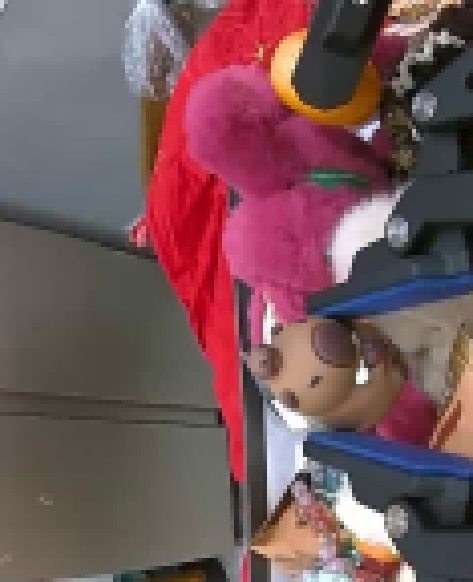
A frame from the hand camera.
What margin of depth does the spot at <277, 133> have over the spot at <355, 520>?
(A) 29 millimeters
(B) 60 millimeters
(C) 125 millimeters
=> A
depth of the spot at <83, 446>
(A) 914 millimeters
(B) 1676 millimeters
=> A
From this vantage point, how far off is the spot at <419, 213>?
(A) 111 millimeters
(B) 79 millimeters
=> B
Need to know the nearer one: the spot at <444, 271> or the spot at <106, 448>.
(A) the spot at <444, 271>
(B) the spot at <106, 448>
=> A
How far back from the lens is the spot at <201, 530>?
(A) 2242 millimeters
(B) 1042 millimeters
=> B
